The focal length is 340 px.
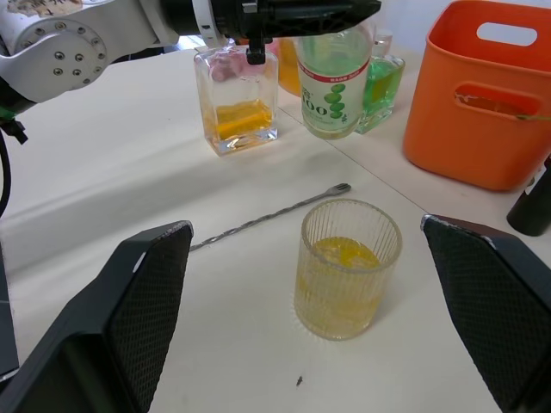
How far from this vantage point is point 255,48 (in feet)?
0.841

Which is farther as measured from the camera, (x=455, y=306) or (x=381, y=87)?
(x=381, y=87)

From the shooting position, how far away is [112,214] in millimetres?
361

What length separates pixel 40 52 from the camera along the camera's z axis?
22.4cm

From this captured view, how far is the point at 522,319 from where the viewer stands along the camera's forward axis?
0.205 feet

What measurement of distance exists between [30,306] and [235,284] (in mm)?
173

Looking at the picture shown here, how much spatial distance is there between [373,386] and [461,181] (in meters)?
0.288

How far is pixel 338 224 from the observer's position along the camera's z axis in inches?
10.59

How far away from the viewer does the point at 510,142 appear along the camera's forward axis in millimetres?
353

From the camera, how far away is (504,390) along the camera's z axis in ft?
0.222

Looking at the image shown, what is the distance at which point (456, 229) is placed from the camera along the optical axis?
8.4 centimetres

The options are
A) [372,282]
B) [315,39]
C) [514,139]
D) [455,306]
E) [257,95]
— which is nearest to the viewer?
[455,306]

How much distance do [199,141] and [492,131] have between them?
35.6cm

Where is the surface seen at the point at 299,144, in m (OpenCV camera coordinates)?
(0.034, -0.084, 0.478)

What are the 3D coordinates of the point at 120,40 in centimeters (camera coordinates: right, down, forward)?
(-11.5, -12.1, 24.9)

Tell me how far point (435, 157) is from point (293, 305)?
0.847 feet

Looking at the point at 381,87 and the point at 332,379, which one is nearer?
the point at 332,379
